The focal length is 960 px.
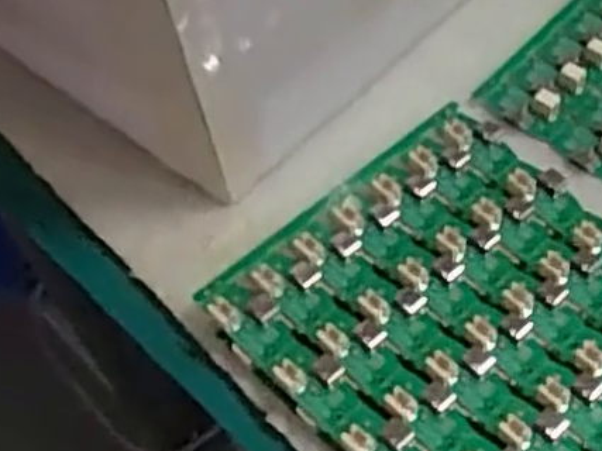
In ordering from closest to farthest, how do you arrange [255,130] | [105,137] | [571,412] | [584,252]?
[571,412] < [584,252] < [255,130] < [105,137]

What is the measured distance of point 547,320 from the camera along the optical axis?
0.966ft

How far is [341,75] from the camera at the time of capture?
35.3 cm

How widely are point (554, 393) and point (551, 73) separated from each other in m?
0.14

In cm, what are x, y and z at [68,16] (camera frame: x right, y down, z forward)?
(-6.9, -6.3, 32.2)

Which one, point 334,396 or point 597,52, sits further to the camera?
point 597,52

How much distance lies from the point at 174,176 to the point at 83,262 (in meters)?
0.04

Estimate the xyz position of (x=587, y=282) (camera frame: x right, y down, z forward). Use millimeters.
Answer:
(91, 18, 299)

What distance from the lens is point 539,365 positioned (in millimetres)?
284

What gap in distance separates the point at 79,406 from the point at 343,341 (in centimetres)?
89.3

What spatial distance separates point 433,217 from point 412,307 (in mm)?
34

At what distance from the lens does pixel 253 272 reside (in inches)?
12.11

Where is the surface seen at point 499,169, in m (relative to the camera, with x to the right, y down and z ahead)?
(0.068, -0.019, 0.326)

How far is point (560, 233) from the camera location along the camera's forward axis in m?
0.31

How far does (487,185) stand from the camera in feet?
1.06

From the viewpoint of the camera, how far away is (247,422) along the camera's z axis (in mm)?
301

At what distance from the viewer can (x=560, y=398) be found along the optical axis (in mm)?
274

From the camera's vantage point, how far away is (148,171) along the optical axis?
1.163 feet

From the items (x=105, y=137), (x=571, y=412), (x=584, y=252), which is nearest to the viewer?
(x=571, y=412)

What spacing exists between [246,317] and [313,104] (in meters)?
0.09

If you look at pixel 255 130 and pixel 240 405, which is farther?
pixel 255 130

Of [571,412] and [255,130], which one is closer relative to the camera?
[571,412]

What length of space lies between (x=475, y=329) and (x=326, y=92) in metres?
0.11
